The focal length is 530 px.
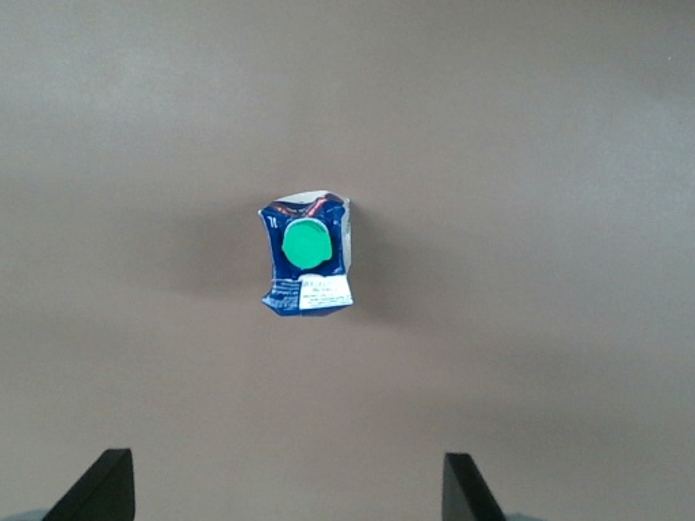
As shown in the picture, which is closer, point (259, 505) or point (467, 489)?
point (467, 489)

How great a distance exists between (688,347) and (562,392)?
14.2cm

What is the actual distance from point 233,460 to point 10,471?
0.264m

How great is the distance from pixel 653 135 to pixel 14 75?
652 millimetres

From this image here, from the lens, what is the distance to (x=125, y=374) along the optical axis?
1.879 ft

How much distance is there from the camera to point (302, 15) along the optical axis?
0.521m

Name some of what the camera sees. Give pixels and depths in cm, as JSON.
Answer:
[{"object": "milk", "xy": [306, 255], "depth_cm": 35.4}]

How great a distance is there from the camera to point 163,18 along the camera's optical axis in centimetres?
52.0

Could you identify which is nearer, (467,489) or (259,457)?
(467,489)

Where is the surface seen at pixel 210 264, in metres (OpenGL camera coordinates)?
(-0.146, -0.004, -0.556)

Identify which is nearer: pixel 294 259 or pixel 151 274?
pixel 294 259

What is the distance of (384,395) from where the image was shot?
579 millimetres

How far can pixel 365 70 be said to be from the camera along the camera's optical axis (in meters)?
0.529

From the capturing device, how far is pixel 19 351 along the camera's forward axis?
0.568 meters

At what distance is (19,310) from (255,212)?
0.932 feet

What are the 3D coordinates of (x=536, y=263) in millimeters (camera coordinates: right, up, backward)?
(198, -3, -559)

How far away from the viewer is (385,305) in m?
0.564

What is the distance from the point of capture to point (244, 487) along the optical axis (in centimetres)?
59.4
